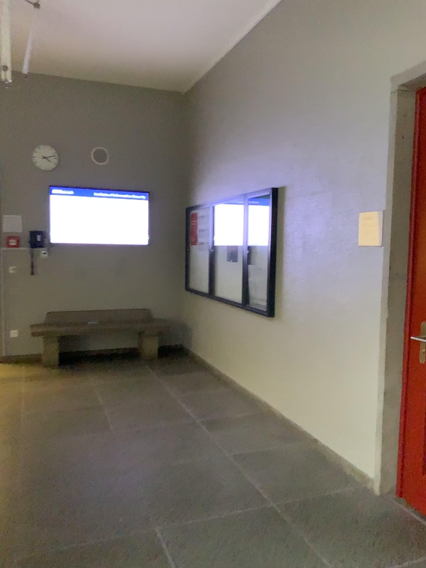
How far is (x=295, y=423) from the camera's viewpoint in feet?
12.3

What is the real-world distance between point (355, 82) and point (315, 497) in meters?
2.58

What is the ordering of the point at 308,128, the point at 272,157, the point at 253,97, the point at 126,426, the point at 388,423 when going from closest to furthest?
1. the point at 388,423
2. the point at 308,128
3. the point at 126,426
4. the point at 272,157
5. the point at 253,97

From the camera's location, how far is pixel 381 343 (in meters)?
2.77

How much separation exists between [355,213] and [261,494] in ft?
6.05

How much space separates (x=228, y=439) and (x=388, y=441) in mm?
1252

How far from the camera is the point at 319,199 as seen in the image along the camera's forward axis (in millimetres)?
3428

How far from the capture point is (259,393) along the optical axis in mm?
4355

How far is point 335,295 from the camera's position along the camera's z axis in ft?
10.7

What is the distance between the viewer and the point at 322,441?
134 inches

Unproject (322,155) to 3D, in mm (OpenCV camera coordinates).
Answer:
(788, -880, 3391)

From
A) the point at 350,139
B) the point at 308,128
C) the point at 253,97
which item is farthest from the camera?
the point at 253,97

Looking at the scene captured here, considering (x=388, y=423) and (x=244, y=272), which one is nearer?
(x=388, y=423)

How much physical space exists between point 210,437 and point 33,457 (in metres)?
1.28

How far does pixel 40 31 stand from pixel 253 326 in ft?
10.4

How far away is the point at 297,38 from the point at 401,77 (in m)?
1.41

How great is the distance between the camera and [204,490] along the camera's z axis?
2867 millimetres

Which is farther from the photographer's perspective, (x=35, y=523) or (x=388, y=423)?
(x=388, y=423)

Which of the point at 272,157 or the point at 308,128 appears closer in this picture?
the point at 308,128

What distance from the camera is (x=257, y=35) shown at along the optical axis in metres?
4.33

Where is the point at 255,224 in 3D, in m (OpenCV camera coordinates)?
(0.40, -0.50, 4.41)

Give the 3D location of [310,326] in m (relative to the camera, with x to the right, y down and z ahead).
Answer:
(0.74, 0.36, 3.55)

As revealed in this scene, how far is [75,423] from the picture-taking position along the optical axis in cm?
386
